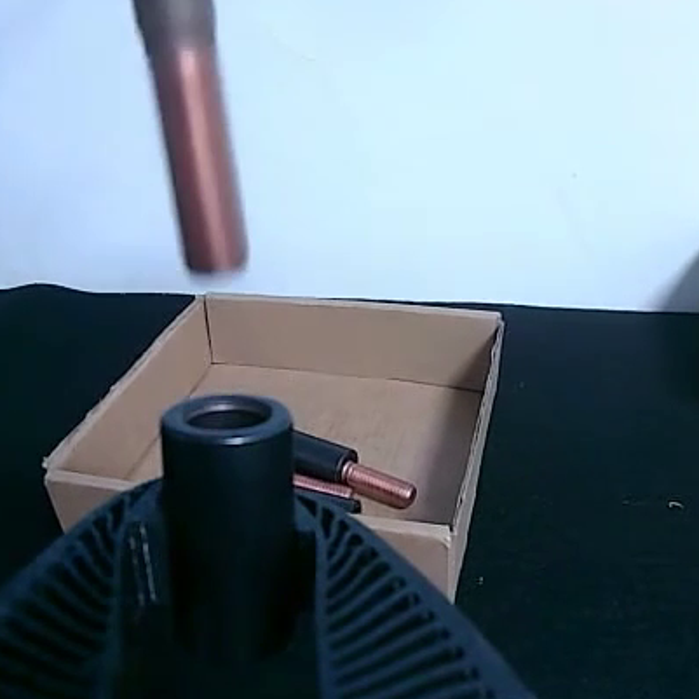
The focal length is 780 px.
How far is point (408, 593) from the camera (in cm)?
9.9
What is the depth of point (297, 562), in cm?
11.8
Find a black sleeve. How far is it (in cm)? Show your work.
Location: (225, 488)
Opposite edges: (228, 394), (228, 658)
Span in pixels = 658 - 394 = 264 px
Actual span ≈ 3.9 cm
Distance from the camera = focal length · actual span / span in pixels = 780 · 3.9 / 264 = 11.5 cm
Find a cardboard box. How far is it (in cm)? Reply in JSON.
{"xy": [304, 356], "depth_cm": 40.7}
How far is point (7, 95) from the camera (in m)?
0.47
